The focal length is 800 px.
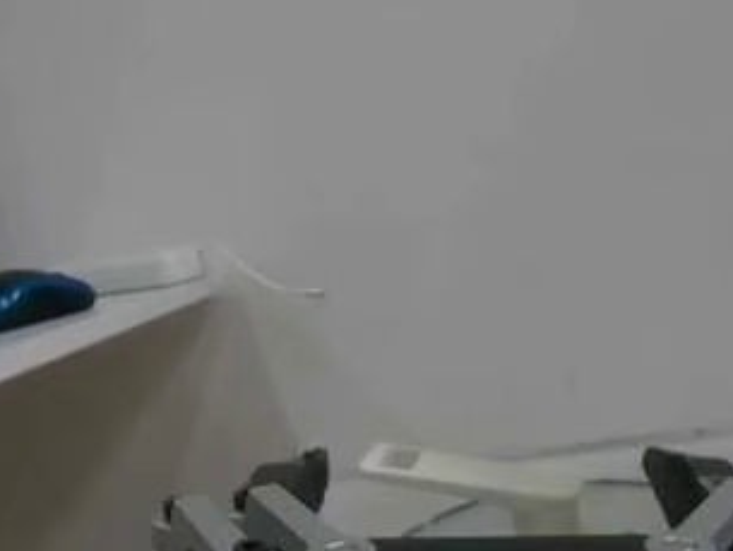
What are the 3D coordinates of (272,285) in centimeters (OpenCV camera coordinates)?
(-8.2, 0.9, 72.4)

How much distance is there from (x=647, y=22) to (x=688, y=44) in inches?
1.50

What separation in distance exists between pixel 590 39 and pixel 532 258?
0.19m

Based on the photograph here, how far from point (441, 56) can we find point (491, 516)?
37.7 centimetres

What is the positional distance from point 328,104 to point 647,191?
284 millimetres

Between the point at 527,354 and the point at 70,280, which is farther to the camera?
the point at 527,354

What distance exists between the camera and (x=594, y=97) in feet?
2.14

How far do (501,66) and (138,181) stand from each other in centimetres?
33.8

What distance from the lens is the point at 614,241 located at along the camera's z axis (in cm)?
66.5

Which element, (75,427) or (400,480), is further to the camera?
(75,427)

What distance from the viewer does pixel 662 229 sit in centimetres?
65.5

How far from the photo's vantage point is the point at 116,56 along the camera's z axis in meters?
0.72

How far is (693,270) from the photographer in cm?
65.5

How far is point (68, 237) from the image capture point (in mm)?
752

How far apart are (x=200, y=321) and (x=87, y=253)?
119 mm

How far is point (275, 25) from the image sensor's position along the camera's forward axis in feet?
2.27

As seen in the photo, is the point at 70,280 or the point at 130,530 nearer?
the point at 70,280

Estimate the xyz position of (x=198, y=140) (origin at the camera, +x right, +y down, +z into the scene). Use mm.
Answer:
(-146, -119, 719)

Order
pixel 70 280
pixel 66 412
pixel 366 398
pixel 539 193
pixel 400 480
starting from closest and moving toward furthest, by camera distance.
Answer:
pixel 400 480
pixel 70 280
pixel 539 193
pixel 366 398
pixel 66 412

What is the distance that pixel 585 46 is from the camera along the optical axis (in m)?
0.65

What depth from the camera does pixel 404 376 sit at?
717mm

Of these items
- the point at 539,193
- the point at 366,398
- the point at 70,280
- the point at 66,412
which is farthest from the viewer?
the point at 66,412

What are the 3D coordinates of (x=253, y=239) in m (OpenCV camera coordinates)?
(-0.099, -0.032, 0.723)
